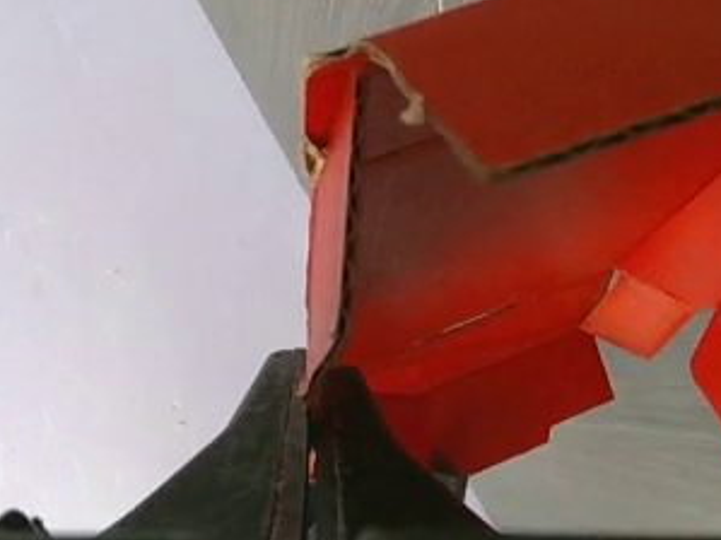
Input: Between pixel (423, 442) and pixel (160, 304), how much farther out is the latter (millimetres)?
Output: about 518 millimeters
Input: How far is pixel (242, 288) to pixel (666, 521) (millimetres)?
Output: about 465 millimeters
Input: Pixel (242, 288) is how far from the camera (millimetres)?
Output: about 748 millimeters
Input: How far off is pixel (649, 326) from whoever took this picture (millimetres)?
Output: about 210 millimeters
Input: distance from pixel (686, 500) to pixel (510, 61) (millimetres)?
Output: about 267 millimeters
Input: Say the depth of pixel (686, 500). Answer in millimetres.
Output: about 309 millimeters
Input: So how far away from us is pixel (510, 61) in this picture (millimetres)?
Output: about 76 millimeters
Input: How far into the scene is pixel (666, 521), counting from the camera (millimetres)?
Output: about 335 millimeters
